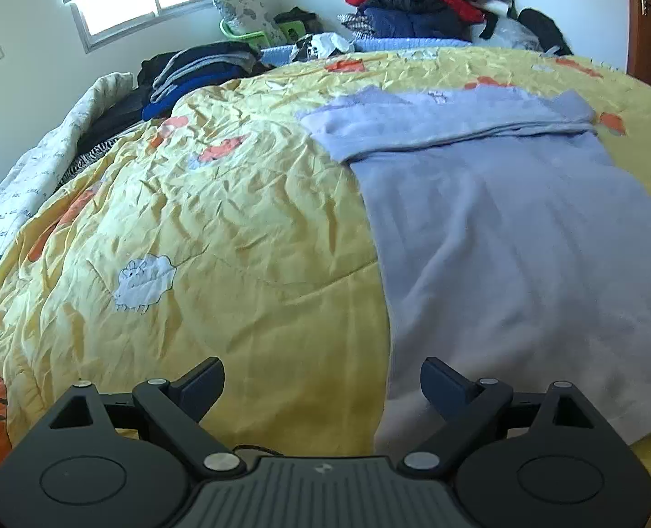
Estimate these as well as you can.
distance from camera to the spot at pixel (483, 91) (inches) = 17
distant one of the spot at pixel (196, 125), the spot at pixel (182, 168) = spot at pixel (196, 125)
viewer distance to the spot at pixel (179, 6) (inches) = 66
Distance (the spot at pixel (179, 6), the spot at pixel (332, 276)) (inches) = 98
